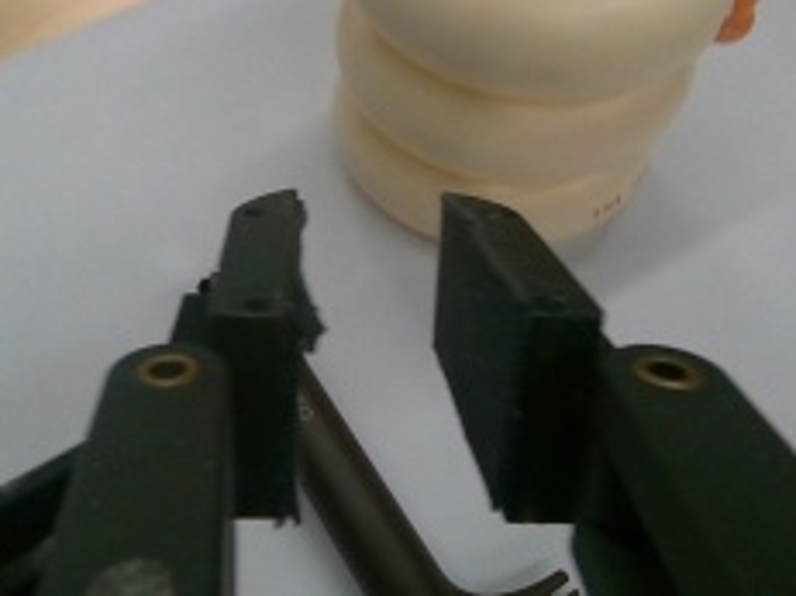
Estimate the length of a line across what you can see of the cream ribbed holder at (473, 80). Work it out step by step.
Actual span ≈ 9.4 cm
Edge pixels: (340, 32), (716, 40)
Span in pixels = √((716 - 340)² + (40 - 32)²) = 376 px
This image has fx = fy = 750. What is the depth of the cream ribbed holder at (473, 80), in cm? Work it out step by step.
Distance = focal length · actual span / span in pixels = 750 · 9.4 / 376 = 18.8 cm
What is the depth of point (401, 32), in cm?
18.3
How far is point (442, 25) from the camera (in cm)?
17.3
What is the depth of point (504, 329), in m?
0.084
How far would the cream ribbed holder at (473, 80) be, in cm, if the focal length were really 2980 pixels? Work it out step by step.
Distance = focal length · actual span / span in pixels = 2980 · 9.4 / 376 = 74.5 cm
